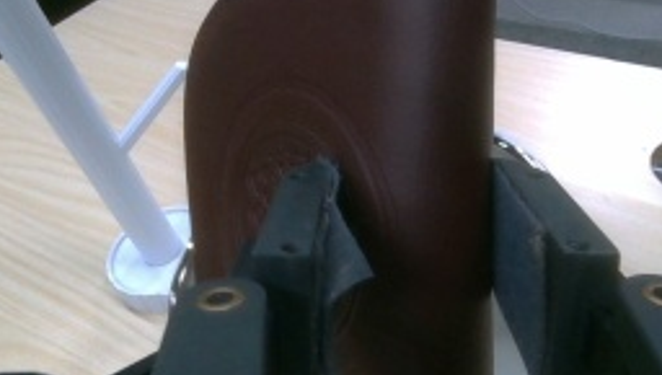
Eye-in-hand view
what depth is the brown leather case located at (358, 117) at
9.4 centimeters.
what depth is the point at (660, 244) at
26.0 centimeters.
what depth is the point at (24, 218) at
35.8 centimeters.
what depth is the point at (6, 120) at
44.4 centimeters.
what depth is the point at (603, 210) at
28.1 centimeters.
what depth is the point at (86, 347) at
28.2 centimeters.
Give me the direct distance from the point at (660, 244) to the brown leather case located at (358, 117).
22.9 centimeters.
